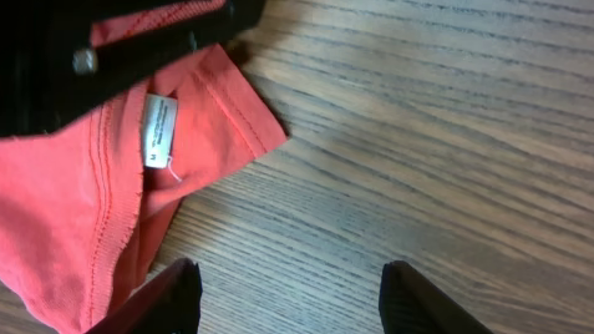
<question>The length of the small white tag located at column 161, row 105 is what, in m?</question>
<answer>0.033</answer>
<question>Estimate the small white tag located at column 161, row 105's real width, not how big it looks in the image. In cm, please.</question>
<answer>1.4</answer>
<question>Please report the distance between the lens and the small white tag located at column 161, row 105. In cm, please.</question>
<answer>18.4</answer>
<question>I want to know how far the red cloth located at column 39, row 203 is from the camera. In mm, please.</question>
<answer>201</answer>
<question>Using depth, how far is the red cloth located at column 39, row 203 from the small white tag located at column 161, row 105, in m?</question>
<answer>0.084</answer>
